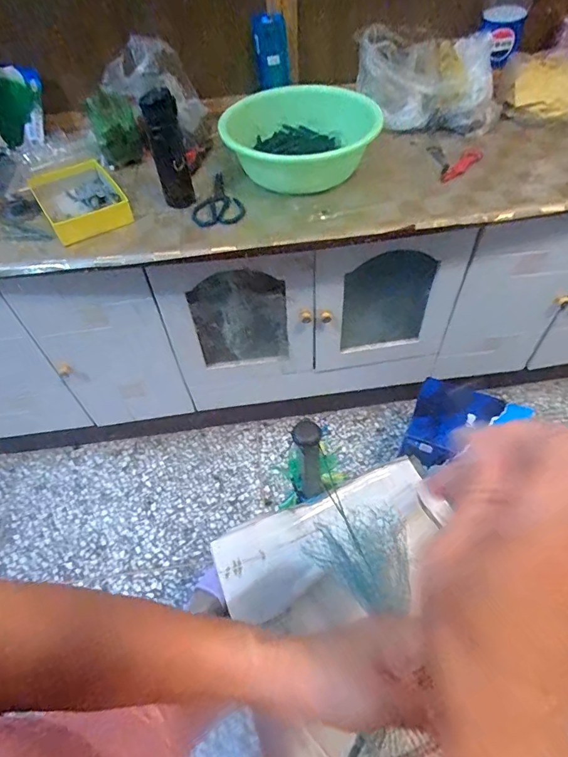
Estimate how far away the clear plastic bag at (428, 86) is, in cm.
107.1
